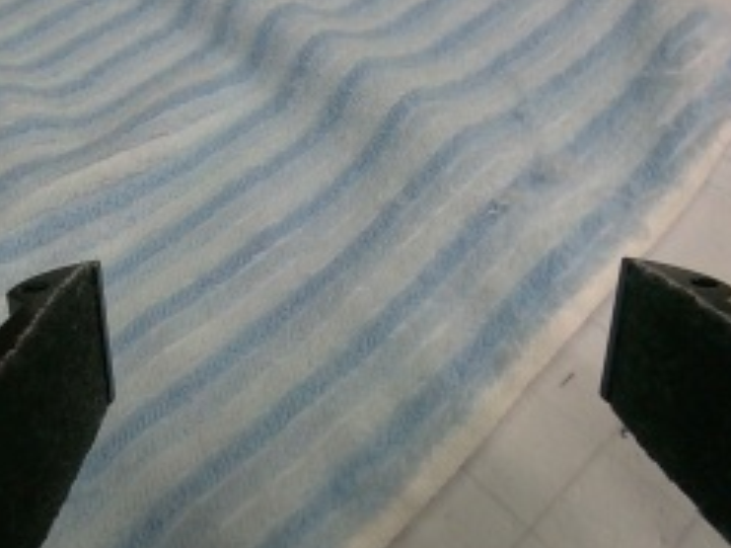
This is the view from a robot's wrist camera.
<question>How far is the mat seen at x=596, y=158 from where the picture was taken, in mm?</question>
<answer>185mm</answer>
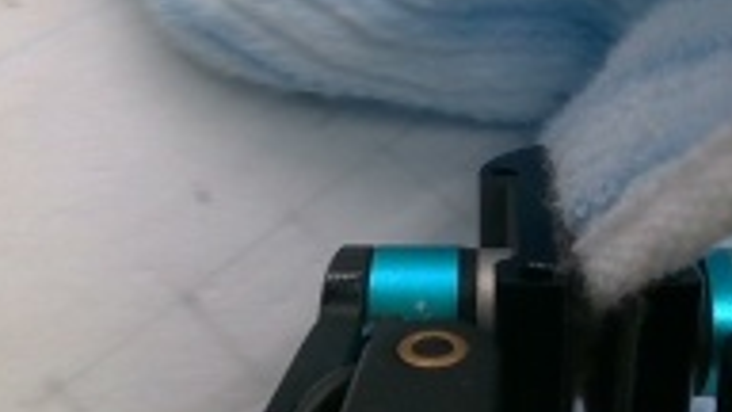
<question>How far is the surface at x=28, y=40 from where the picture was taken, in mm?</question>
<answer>149mm</answer>
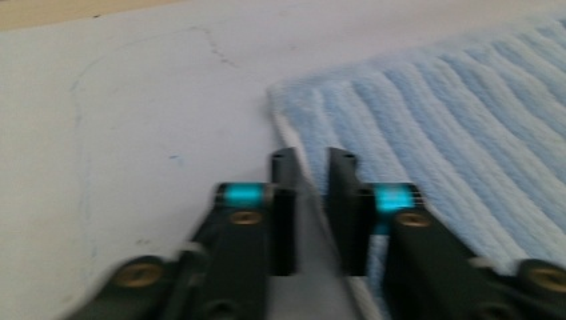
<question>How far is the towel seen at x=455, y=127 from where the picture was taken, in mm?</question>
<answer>133mm</answer>
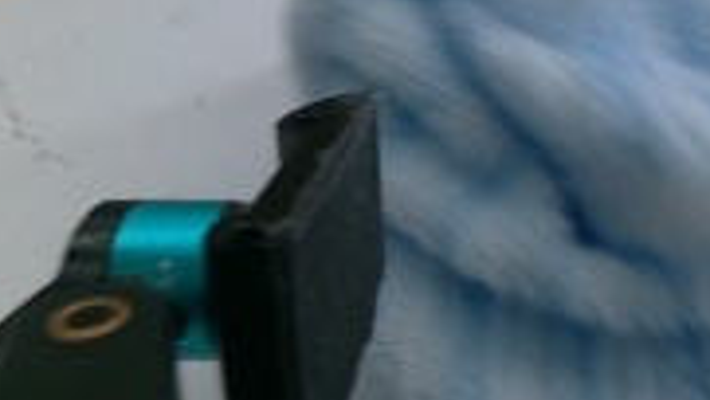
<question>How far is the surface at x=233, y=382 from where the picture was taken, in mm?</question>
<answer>79mm</answer>
